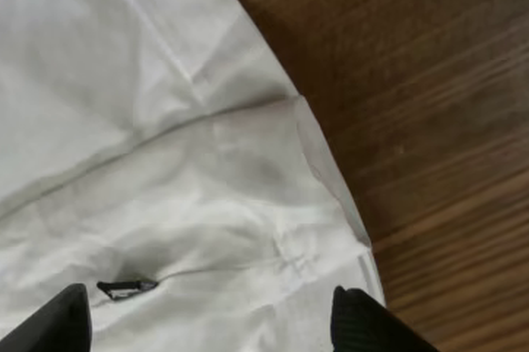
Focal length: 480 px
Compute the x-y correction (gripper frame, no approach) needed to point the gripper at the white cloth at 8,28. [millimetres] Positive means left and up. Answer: (+67, +40)
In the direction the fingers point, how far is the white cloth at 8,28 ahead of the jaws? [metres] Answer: 0.074
